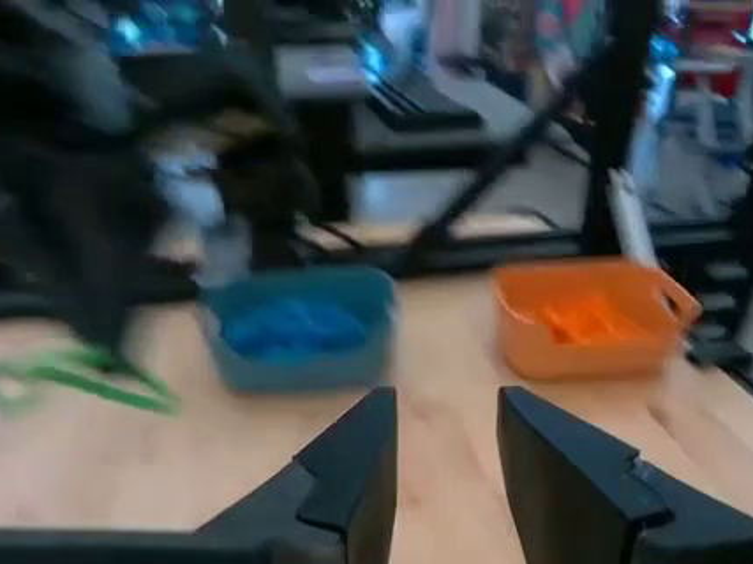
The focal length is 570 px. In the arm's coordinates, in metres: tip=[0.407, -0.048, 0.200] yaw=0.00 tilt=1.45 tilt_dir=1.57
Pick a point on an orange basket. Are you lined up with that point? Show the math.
Orange basket: pixel (633, 289)
Where the gripper would land if it went straight down: below the image
Gap right in the image: about 0.195 m
Gap up in the image: about 0.376 m
Image right, in the arm's axes = (cos(yaw), sin(yaw)) = (cos(0.00), sin(0.00)) = (1.000, 0.000)
Image up, in the arm's axes = (-sin(yaw), cos(yaw)) = (0.000, 1.000)
Move = gap right * image right + gap up * image up = 0.195 * (1.000, 0.000) + 0.376 * (0.000, 1.000) = (0.195, 0.376) m
New position = tip + move = (0.407, -0.048) + (0.195, 0.376) = (0.602, 0.328) m
Length of the move = sqrt(0.195^2 + 0.376^2) = 0.424 m
Lined up (within 0.02 m)? 0.424 >= 0.02, so no
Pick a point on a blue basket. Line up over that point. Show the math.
Blue basket: pixel (355, 288)
Where the gripper would land if it went straight down: below the image
Gap right in the image: about -0.052 m
Gap up in the image: about 0.377 m
Image right, in the arm's axes = (cos(yaw), sin(yaw)) = (cos(0.00), sin(0.00)) = (1.000, 0.000)
Image up, in the arm's axes = (-sin(yaw), cos(yaw)) = (0.000, 1.000)
Move = gap right * image right + gap up * image up = -0.052 * (1.000, 0.000) + 0.377 * (0.000, 1.000) = (-0.052, 0.377) m
New position = tip + move = (0.407, -0.048) + (-0.052, 0.377) = (0.355, 0.329) m
Length of the move = sqrt((-0.052)^2 + 0.377^2) = 0.381 m
Already lined up (within 0.02 m)? 0.381 >= 0.02, so no
